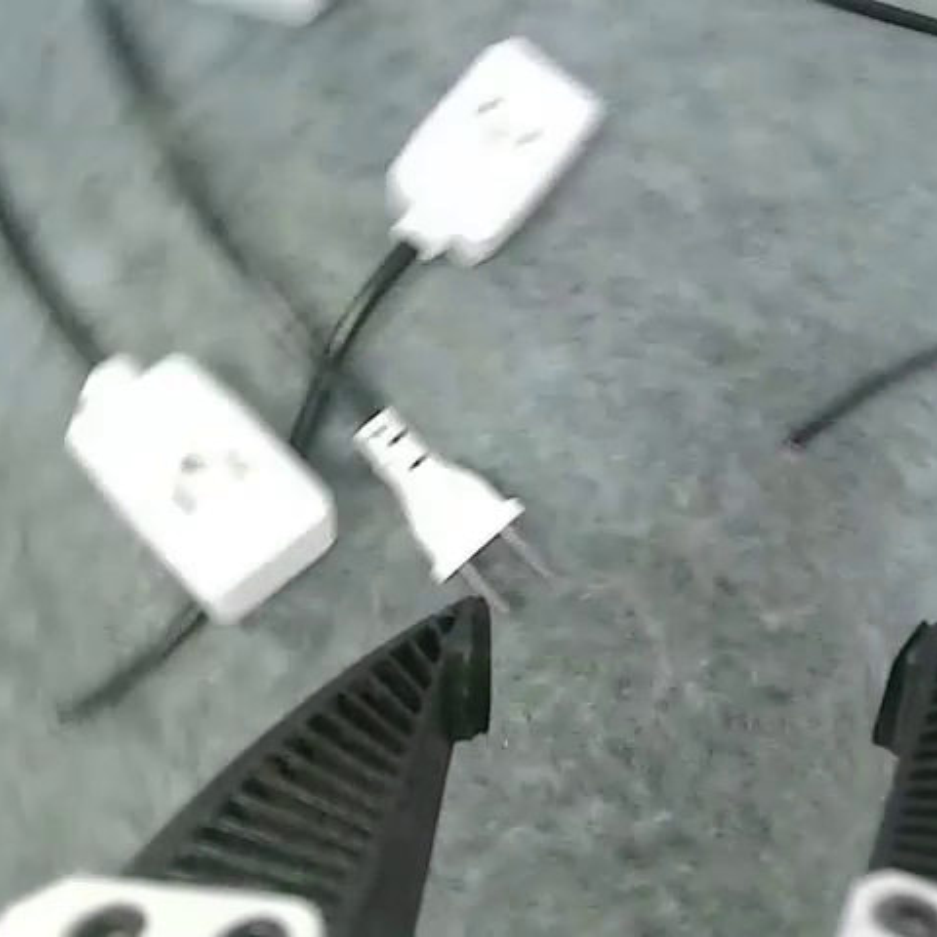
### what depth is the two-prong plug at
Depth: 19.8 centimeters.

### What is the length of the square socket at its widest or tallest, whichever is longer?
Roughly 6.1 centimeters.

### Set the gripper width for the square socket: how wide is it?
About 3.3 centimeters, judging by the image.

